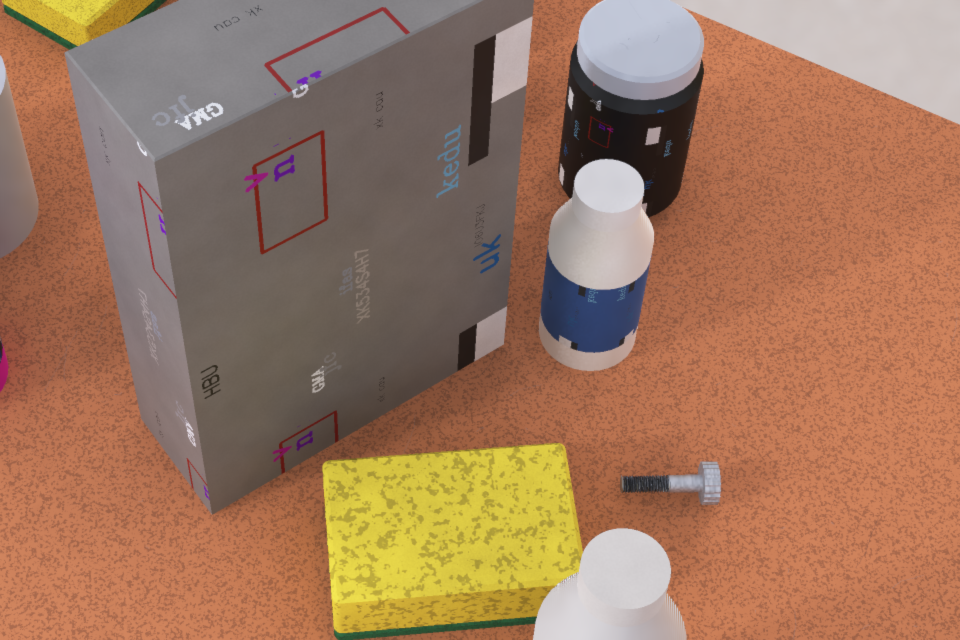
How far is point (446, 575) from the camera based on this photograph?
724 mm

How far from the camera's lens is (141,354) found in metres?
0.742

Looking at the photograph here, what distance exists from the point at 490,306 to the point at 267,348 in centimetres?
13.0

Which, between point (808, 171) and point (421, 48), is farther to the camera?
point (808, 171)

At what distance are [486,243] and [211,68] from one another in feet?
0.605

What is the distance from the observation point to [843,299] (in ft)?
2.829

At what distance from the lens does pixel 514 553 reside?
732 mm

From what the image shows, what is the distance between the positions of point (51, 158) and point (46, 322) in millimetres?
102

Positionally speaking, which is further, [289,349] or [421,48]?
[289,349]

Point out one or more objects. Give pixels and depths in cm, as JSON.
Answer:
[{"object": "sponge", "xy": [448, 539], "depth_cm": 73.4}, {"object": "bolt", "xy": [679, 483], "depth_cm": 78.2}]

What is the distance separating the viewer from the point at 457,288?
77.3 cm

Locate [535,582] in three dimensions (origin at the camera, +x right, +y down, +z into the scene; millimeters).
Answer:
(23, 107, 725)

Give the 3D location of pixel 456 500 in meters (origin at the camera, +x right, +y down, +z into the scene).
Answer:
(-0.010, 0.076, 0.745)

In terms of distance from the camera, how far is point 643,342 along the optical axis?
84.2 centimetres

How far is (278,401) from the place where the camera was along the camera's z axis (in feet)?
2.446

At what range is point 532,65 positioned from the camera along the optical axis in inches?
37.26

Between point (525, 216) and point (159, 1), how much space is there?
0.788ft

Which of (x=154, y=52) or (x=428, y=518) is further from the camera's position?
(x=428, y=518)
